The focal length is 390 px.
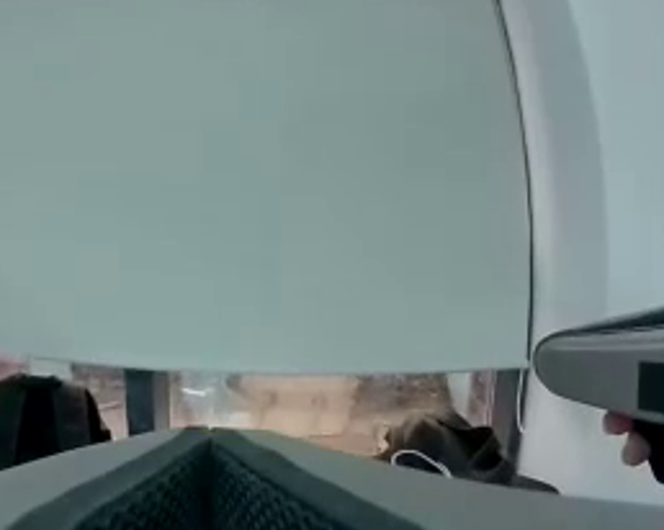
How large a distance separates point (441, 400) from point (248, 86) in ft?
3.486

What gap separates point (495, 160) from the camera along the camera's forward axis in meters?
0.870

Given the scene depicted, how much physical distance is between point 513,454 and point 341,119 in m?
0.900

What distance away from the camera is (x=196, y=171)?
0.792m

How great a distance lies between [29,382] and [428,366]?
0.917 m

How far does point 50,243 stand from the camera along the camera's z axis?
75.5cm

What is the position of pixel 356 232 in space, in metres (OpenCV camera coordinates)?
(0.052, -0.067, 0.834)

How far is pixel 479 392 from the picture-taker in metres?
1.091

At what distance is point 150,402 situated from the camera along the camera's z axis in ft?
2.746

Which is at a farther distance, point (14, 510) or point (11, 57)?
point (11, 57)

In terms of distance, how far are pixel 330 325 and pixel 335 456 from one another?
739mm

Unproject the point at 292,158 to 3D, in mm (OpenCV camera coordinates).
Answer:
(-79, -229, 816)

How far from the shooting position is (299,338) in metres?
0.825

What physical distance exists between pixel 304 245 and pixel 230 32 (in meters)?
0.529

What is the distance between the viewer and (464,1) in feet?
2.818

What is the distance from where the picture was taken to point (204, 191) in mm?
796

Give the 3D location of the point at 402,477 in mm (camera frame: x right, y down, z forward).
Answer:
(18, 48, 86)

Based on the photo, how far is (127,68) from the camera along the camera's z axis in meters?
0.766

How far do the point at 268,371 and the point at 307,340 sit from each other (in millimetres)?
106

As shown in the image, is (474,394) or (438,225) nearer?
(438,225)

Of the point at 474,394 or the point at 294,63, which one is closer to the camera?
the point at 294,63
